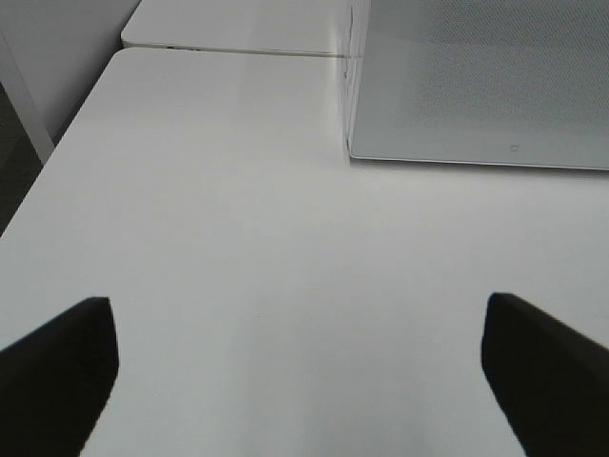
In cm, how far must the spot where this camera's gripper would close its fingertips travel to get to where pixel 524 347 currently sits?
5.1

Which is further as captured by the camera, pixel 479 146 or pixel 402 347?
pixel 479 146

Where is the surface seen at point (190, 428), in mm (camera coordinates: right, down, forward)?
(-79, 156, 333)

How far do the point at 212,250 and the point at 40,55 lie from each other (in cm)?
32.5

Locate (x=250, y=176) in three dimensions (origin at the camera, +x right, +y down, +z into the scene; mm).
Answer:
(-56, -34, 507)

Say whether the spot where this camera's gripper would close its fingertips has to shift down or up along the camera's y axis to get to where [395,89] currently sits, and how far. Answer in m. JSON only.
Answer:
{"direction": "up", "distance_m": 0.142}

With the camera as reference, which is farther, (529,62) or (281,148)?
(281,148)

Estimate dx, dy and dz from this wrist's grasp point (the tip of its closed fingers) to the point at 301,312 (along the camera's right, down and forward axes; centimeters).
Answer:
(-0.1, 5.7, 27.5)

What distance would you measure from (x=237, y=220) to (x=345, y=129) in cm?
17.9

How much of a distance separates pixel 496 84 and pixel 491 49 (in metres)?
0.037

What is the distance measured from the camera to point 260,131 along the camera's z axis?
22.01 inches

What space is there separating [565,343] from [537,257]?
0.382 m

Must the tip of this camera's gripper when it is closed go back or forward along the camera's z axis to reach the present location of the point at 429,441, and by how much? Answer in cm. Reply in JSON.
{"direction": "forward", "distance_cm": 20.8}

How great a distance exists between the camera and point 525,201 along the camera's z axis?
0.483 metres

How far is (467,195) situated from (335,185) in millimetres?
137

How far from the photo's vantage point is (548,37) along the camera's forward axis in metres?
0.395

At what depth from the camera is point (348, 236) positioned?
1.482 ft

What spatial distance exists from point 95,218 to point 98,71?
12.02 inches

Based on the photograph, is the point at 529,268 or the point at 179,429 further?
the point at 529,268

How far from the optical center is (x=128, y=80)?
24.82 inches

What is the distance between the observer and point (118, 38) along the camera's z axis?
73.7 centimetres

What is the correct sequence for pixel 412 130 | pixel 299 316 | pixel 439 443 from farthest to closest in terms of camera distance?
pixel 412 130, pixel 299 316, pixel 439 443

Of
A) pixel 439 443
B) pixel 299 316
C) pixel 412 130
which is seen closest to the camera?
pixel 439 443

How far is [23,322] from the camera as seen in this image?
38.9 cm

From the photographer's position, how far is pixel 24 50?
0.519 metres

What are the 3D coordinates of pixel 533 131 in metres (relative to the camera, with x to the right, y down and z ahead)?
(0.228, -0.075, 0.469)

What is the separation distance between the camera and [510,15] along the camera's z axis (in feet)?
1.259
